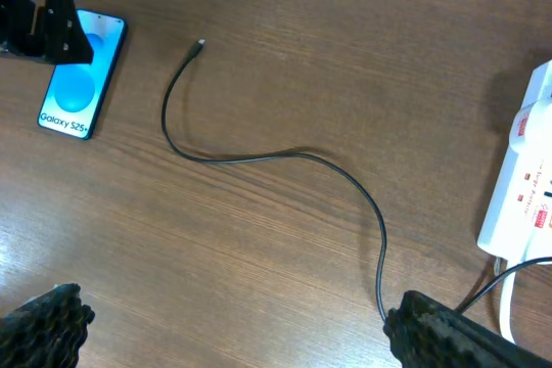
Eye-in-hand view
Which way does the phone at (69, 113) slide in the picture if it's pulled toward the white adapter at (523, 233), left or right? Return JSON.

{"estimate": "right"}

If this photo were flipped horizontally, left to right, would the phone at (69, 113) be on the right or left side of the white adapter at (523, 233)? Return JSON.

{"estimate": "right"}

